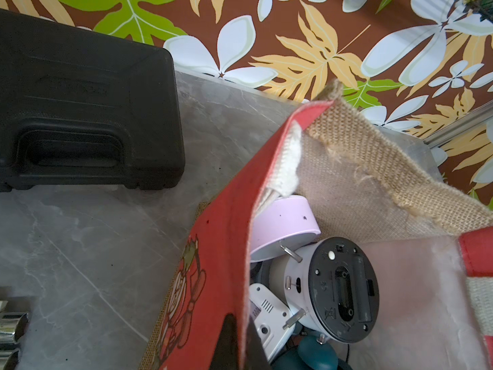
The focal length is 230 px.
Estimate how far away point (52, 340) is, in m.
0.224
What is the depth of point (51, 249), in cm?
24.9
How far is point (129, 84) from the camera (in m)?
0.282
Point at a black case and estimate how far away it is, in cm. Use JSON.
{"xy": [48, 105], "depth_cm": 23.5}
